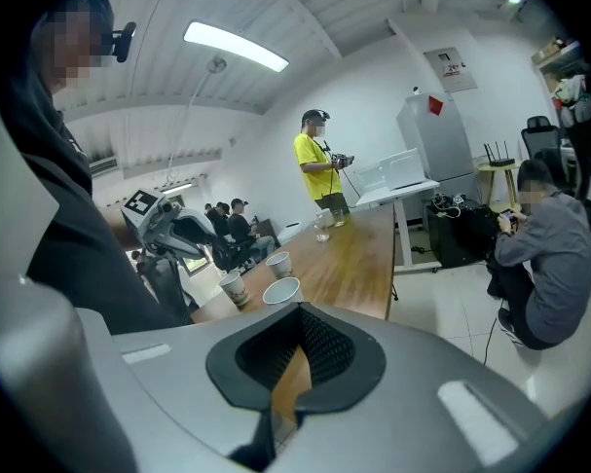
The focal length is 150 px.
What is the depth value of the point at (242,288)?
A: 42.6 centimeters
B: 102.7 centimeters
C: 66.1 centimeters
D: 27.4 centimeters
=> A
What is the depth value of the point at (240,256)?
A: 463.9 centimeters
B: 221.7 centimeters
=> B
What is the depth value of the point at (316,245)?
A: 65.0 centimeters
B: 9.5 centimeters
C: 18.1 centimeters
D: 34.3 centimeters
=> A
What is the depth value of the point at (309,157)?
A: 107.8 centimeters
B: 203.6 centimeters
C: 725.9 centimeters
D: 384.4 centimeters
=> A
